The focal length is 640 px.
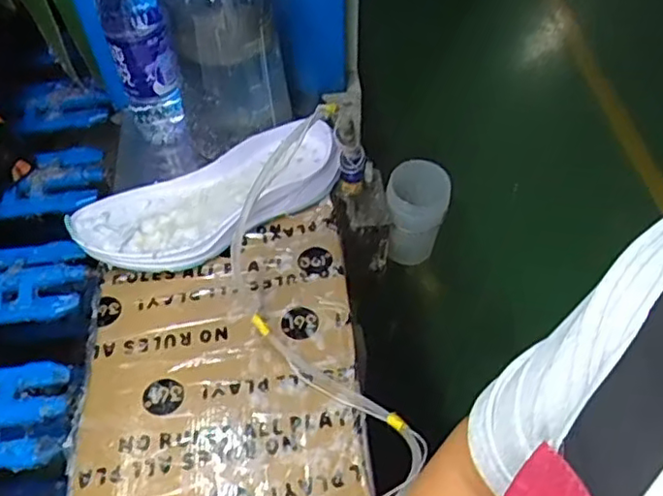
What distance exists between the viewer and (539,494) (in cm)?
27.3

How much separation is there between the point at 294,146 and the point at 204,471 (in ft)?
0.883

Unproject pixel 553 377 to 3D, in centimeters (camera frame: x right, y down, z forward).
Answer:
(10.8, 6.3, 31.1)

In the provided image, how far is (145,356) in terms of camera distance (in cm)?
56.9

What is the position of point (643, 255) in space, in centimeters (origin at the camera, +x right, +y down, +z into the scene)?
(13.6, 0.3, 28.0)

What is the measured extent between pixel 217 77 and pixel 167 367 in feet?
0.940

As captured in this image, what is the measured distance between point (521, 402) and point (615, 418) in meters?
0.095

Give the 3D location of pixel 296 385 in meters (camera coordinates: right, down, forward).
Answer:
(-0.030, 0.117, 0.548)

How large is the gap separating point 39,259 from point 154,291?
6.56 inches

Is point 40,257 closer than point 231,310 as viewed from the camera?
No

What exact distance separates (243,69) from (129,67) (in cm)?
12.5

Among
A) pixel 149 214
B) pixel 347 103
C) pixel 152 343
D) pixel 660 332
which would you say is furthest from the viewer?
pixel 347 103

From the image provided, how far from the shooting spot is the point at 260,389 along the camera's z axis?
0.543m

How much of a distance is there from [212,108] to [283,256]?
0.169 metres

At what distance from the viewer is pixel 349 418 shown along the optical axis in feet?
1.738

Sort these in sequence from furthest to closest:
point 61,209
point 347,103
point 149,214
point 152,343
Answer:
point 347,103 → point 61,209 → point 149,214 → point 152,343

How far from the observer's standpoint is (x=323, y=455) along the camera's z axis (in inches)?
20.14

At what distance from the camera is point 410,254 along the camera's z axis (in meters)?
0.821

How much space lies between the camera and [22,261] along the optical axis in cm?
67.9

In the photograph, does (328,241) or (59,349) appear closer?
(328,241)

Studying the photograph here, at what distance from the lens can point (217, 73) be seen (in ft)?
2.090

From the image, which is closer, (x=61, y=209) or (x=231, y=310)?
(x=231, y=310)

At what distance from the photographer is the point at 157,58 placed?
662mm
